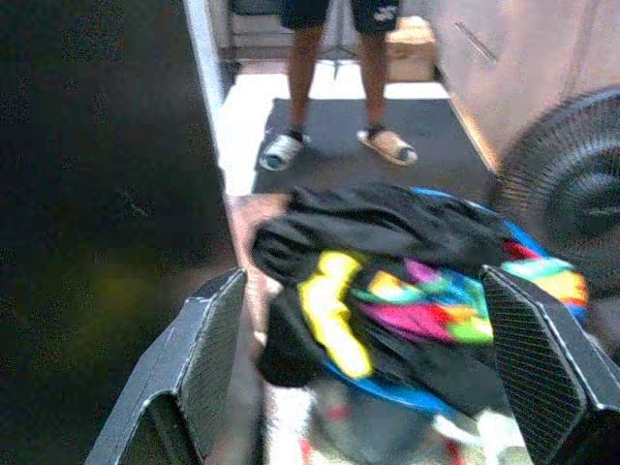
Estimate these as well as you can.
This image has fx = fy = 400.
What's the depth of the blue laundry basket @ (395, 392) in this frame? 33.3 centimeters
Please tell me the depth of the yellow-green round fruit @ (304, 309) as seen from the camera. I can't see the yellow-green round fruit here.
